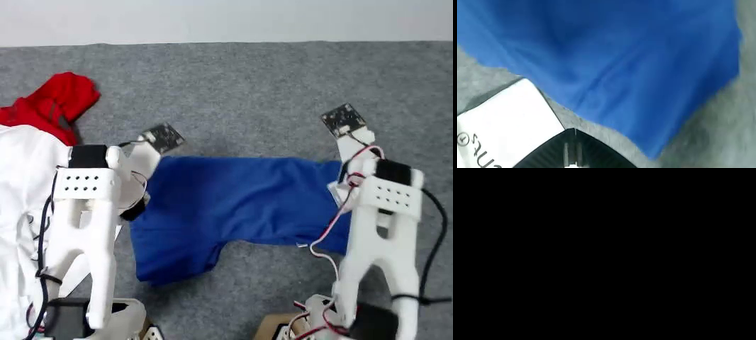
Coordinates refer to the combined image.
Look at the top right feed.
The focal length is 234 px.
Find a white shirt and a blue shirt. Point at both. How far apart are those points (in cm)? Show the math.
White shirt: at (507, 116), depth ≈ 19.4 cm
Blue shirt: at (621, 38), depth ≈ 17.6 cm
Gap in the image plane ≈ 11.0 cm
Depth gap = 19.4 − 17.6 = 1.8 cm
Straight-line distance = √(gap in the image plane² + depth gap²) = √(11.0² + 1.8²) = 11.1 cm
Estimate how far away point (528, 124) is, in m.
0.200
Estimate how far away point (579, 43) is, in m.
0.177
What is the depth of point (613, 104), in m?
0.191
